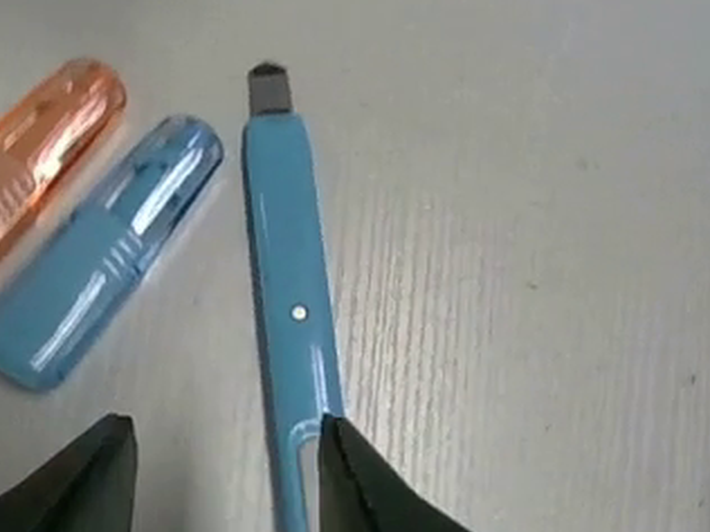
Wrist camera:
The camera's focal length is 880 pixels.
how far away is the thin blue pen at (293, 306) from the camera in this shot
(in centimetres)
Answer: 23.4 centimetres
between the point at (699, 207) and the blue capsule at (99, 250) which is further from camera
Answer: the point at (699, 207)
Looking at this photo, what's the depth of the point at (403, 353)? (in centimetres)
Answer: 24.6 centimetres
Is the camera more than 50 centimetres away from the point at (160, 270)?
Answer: no
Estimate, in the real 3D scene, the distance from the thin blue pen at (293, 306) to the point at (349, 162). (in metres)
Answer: 0.048 metres
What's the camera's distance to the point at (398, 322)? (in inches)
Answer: 9.7 inches
